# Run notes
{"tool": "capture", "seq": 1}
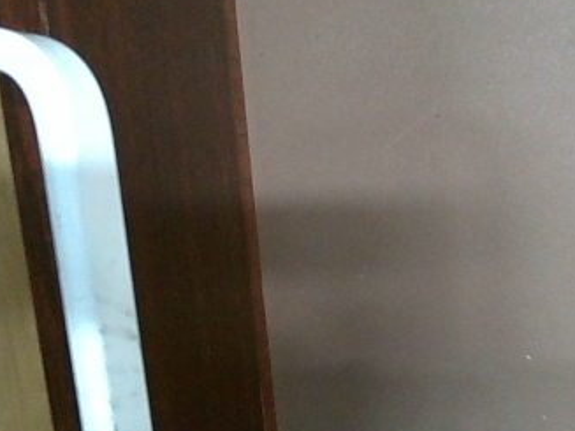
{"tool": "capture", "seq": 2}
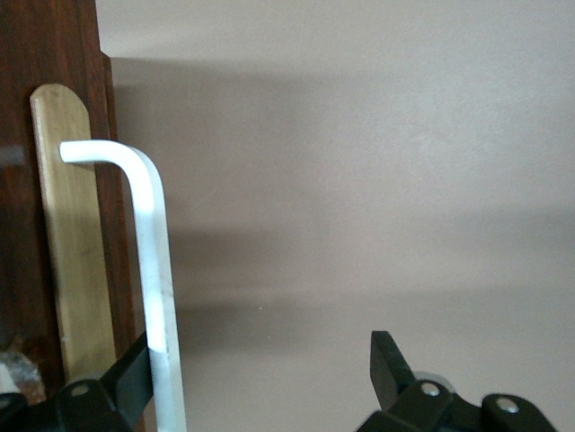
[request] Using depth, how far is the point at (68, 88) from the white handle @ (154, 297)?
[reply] 3.6 inches
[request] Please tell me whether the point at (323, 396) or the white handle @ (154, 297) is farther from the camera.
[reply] The point at (323, 396)
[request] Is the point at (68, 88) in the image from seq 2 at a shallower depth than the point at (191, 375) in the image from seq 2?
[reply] Yes
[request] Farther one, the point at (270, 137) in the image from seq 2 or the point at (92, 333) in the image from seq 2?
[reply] The point at (270, 137) in the image from seq 2
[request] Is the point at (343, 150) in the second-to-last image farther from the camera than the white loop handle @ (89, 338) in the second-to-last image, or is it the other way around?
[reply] The point at (343, 150) in the second-to-last image
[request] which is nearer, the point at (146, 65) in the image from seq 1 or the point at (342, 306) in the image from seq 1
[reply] The point at (146, 65) in the image from seq 1
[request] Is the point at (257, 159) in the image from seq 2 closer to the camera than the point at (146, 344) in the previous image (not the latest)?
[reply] No
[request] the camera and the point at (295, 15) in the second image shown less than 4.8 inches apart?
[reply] No
